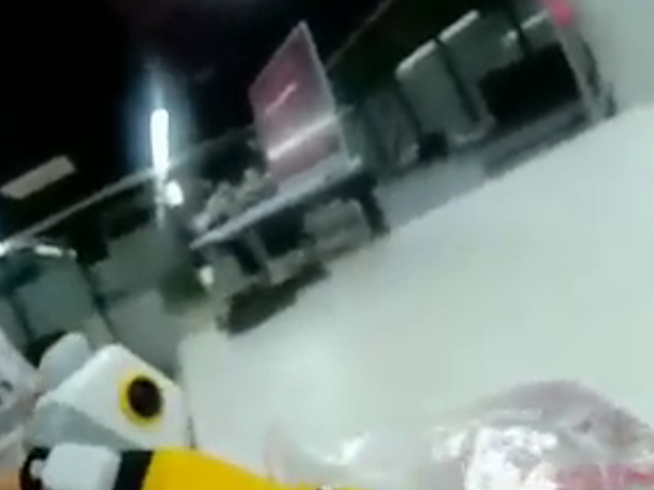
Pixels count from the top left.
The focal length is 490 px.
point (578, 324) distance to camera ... 0.256 m
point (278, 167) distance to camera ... 1.008 m
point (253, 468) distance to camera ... 0.262 m
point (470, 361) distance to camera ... 0.280 m
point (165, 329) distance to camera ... 3.794 m
